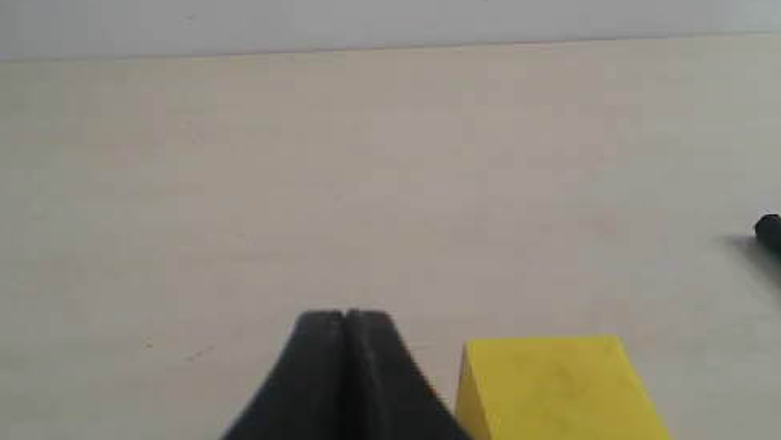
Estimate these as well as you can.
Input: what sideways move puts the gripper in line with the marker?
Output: Around 23.4cm to the right.
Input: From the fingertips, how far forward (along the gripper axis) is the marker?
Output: I'd say 29.3cm.
